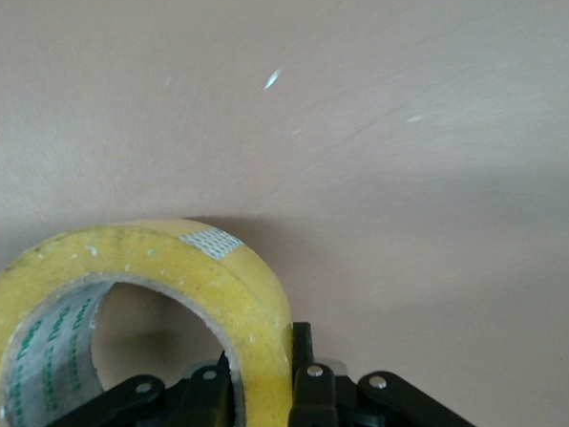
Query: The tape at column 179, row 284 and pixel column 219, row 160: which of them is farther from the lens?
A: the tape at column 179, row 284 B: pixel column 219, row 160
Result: B
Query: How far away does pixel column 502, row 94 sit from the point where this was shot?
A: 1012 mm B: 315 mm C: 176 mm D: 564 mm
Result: C
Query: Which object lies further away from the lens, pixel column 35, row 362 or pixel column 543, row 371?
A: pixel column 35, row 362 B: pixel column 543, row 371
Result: B
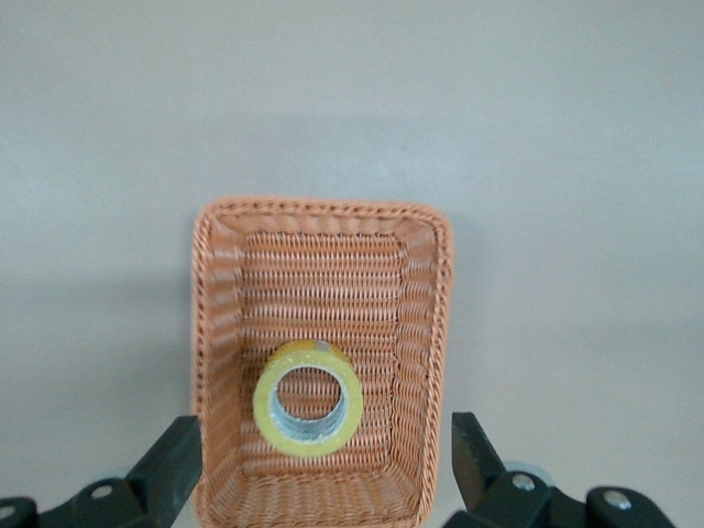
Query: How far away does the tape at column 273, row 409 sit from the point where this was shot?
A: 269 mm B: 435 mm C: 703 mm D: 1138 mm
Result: B
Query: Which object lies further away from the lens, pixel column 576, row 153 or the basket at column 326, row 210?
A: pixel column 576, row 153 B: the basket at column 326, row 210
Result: A
